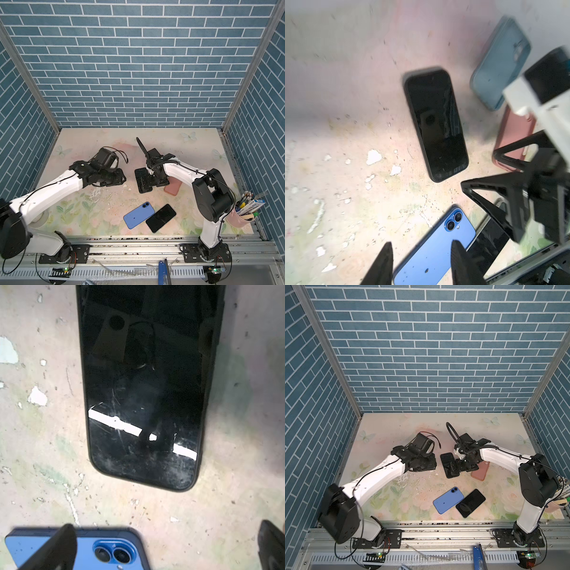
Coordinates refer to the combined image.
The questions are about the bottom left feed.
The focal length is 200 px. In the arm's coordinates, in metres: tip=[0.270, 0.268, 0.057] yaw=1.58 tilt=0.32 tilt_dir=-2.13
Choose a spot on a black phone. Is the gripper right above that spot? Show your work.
Black phone: pixel (145, 361)
Spot straight below the gripper: (178, 481)
Error right in the image ≈ -0.019 m
Error up in the image ≈ 0.072 m
Image right, in the arm's axes = (cos(yaw), sin(yaw)) = (cos(1.58), sin(1.58)) = (-0.009, 1.000)
Image up, in the arm's axes = (-sin(yaw), cos(yaw)) = (-1.000, -0.009)
Move = error right × image right + error up × image up = -0.019 × (-0.009, 1.000) + 0.072 × (-1.000, -0.009) = (-0.072, -0.020) m
New position = tip + move = (0.270, 0.268) + (-0.072, -0.020) = (0.198, 0.248) m
Distance to move = √((-0.072)² + (-0.020)²) = 0.075 m
Lined up (within 0.02 m)? 0.075 ≥ 0.02, so no
